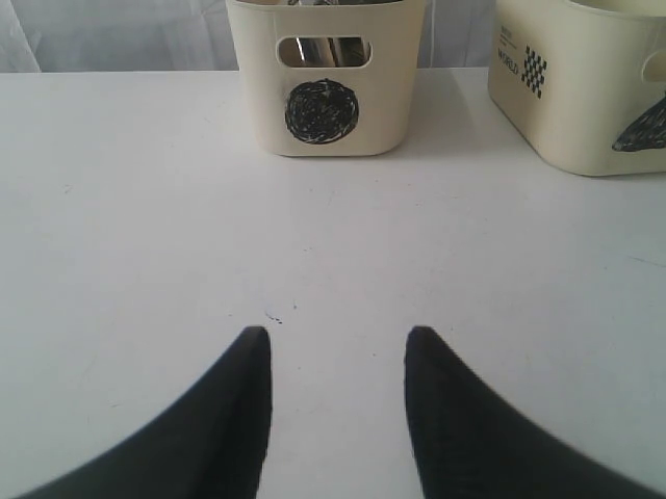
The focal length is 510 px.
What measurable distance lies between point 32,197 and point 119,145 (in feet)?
0.349

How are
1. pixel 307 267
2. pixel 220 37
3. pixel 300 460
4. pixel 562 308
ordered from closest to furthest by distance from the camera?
pixel 300 460 → pixel 562 308 → pixel 307 267 → pixel 220 37

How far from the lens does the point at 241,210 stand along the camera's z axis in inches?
17.12

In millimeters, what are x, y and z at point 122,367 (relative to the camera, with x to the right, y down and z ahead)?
(-123, 83, 304)

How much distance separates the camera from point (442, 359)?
0.326ft

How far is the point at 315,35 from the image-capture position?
412 mm

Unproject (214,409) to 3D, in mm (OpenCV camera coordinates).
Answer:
(-19, 29, 82)

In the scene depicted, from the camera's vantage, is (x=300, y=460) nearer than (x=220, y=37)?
Yes

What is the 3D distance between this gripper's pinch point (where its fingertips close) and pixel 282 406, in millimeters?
176

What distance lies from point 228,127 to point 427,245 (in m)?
0.282

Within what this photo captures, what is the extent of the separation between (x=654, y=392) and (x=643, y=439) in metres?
0.034

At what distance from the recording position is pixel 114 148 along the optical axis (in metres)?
0.528

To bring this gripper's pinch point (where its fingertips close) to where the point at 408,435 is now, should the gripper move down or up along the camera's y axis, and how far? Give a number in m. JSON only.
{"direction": "down", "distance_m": 0.076}

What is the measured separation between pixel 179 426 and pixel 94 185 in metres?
0.446

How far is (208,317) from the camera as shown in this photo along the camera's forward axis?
33.4cm

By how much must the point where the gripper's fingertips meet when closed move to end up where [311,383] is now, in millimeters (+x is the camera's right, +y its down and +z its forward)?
(-13, 57, 173)

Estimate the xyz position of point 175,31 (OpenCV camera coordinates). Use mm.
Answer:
(-222, -276, 731)

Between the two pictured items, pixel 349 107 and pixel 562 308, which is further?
pixel 349 107

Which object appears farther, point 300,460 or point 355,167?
point 355,167

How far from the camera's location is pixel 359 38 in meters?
0.436

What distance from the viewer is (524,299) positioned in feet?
1.129

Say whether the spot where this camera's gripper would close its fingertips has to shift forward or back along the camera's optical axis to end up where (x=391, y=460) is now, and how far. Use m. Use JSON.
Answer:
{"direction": "forward", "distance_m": 0.136}

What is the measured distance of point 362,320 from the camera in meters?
0.330

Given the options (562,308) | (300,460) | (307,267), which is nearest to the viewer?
(300,460)

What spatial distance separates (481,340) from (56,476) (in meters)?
0.240

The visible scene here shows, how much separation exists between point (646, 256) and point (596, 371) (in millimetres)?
129

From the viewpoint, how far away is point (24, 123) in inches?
22.80
